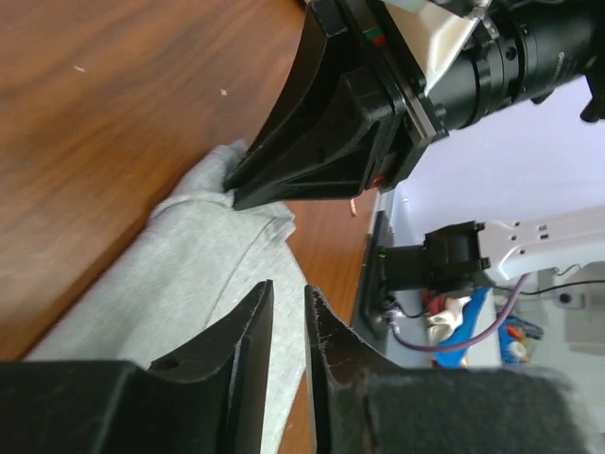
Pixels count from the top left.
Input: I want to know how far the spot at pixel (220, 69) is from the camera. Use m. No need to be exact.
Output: 0.26
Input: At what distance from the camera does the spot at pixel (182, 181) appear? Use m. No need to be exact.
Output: 0.20
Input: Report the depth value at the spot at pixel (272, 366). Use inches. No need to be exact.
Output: 10
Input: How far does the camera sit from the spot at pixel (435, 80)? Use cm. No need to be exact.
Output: 14
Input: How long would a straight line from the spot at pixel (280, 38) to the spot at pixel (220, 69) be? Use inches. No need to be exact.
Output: 5
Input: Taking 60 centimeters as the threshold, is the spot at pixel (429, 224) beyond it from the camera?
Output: Yes.
